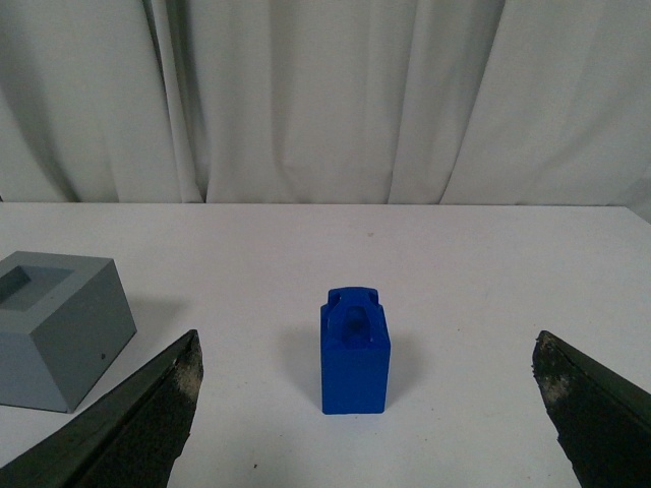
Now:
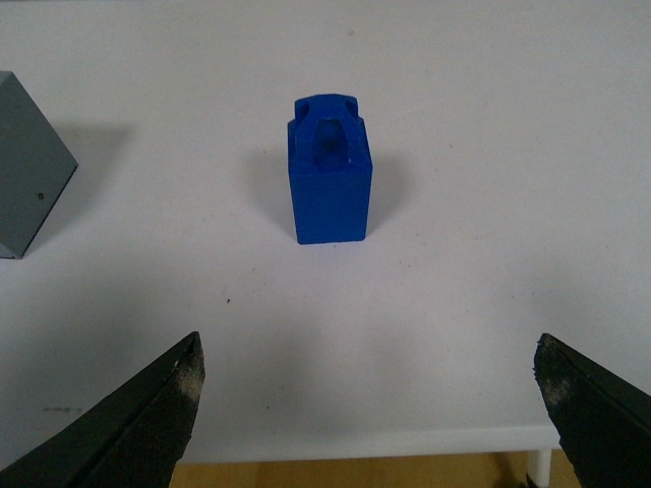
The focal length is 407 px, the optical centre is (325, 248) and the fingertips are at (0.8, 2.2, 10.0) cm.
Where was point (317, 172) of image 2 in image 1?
[345, 349]
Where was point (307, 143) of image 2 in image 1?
[338, 324]
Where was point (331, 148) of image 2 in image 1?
[356, 329]
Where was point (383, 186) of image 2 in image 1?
[400, 363]
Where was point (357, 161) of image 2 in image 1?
[378, 340]
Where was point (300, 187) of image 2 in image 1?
[329, 361]
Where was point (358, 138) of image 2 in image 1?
[379, 322]
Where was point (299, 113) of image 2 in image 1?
[331, 300]
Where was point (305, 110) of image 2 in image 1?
[337, 298]
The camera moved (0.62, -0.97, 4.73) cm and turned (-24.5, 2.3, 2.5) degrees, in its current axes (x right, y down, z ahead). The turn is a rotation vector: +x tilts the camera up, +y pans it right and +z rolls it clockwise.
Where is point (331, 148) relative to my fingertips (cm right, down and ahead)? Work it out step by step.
In image 1: (356, 329)
Lens distortion: small
Corrected for the turn = (356, 329) rotated by (24.5, -2.3, -2.5) degrees = (339, 151)
Disparity in x = 339 - 331 = 8 px, too small to triangulate
Depth by eye ≈ 22.0 cm
Right of the camera = (x - centre x) × depth / focal length = (331 - 325) × 22.0 / 407 = 0.3 cm
Down from the camera = (y - centre y) × depth / focal length = (148 - 248) × 22.0 / 407 = -5.4 cm
Offset = (right, down, depth) - fingertips = (0.3, -5.4, 22.0) - (0.8, 2.2, 10.0) = (-0.5, -7.6, 12.0) cm
Between the fingers? no
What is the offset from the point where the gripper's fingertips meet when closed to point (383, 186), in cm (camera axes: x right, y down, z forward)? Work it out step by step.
In image 1: (400, 363)
Lens distortion: small
Corrected for the turn = (400, 363) rotated by (24.5, -2.3, -2.5) degrees = (382, 183)
Disparity in y = 183 - 186 = -3 px, too small to triangulate
Depth by eye ≈ 29.9 cm
Right of the camera = (x - centre x) × depth / focal length = (383 - 325) × 29.9 / 407 = 4.3 cm
Down from the camera = (y - centre y) × depth / focal length = (186 - 248) × 29.9 / 407 = -4.6 cm
Offset = (right, down, depth) - fingertips = (4.3, -4.6, 29.9) - (0.8, 2.2, 10.0) = (3.5, -6.8, 19.9) cm
Between the fingers? no
